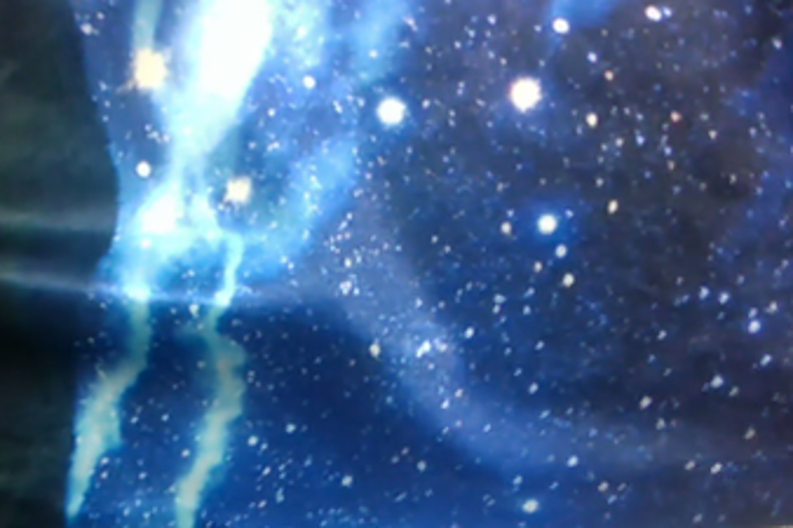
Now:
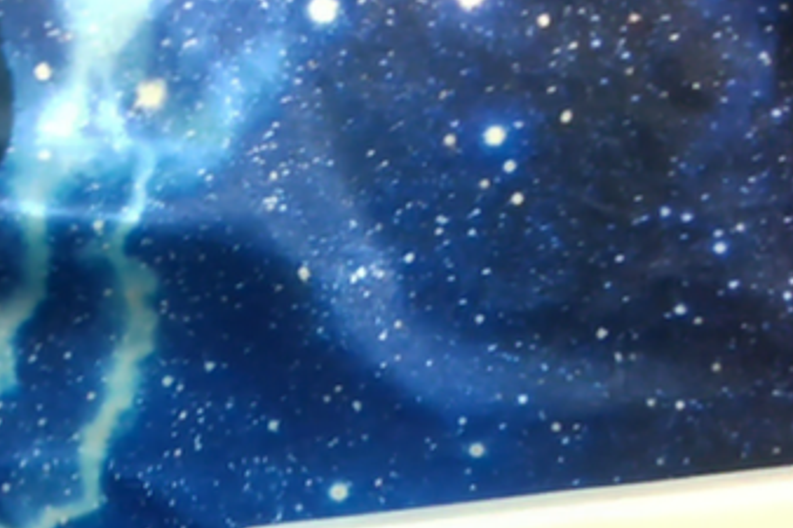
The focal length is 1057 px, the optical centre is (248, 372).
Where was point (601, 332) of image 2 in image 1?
[645, 400]
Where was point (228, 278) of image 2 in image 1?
[308, 353]
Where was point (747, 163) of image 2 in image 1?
[780, 248]
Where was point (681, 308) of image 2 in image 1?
[718, 380]
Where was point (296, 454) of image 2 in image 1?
[367, 506]
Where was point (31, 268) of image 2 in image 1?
[136, 344]
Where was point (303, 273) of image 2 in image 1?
[374, 349]
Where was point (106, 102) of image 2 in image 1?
[199, 196]
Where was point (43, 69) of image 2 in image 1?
[144, 167]
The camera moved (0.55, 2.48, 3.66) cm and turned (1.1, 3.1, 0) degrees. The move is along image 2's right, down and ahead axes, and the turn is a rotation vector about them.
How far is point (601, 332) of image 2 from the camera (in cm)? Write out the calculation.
Match in image 1: (645, 400)
Lens distortion: small
With the camera's turn undone = (645, 400) rotated by (-1.1, -3.1, 0) degrees = (581, 420)
Shift in y = 420 - 332 = 88 px
Pixels from centre = 420 - 372 = 48 px
Depth = (focal length × move down - pixels from centre × move ahead) / shift = (1057 × 2.48 - 48 × 3.66) / 88 = (2621.36 - 175.68) / 88 = 2445.68 / 88 = 27.8 cm
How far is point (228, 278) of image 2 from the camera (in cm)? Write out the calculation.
Match in image 1: (308, 353)
Lens distortion: small
With the camera's turn undone = (308, 353) rotated by (-1.1, -3.1, 0) degrees = (251, 373)
Shift in y = 373 - 278 = 95 px
Pixels from centre = 373 - 372 = 1 px
Depth = (focal length × move down - pixels from centre × move ahead) / shift = (1057 × 2.48 - 1 × 3.66) / 95 = (2621.36 - 3.66) / 95 = 2617.7 / 95 = 27.6 cm
